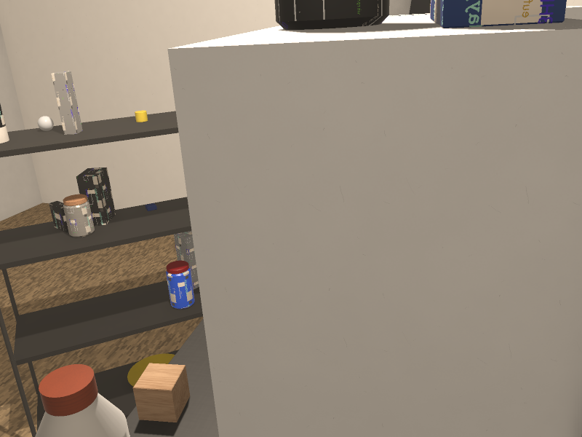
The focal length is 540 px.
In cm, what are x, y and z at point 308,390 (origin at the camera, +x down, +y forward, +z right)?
(9.5, 29.8, 0.9)

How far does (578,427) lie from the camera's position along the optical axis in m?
0.277

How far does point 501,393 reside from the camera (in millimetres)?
277

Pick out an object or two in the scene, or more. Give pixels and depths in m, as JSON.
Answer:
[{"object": "block", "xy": [161, 392], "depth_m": 0.448}]

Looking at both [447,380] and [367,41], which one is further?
[447,380]

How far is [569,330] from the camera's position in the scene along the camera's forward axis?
0.258 metres

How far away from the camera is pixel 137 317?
1719 millimetres

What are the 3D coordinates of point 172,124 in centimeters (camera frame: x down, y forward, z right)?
(-26.9, 154.9, -34.2)

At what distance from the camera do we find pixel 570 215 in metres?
0.238

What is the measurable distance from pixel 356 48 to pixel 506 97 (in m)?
0.066

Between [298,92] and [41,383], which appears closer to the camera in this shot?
[298,92]

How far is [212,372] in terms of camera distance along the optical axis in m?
0.306

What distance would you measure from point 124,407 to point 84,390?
161.3cm

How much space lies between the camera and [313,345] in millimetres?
287

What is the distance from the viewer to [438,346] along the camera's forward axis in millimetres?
274

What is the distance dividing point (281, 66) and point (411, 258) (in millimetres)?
108

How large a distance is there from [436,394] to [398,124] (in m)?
0.146

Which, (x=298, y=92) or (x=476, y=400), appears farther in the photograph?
(x=476, y=400)
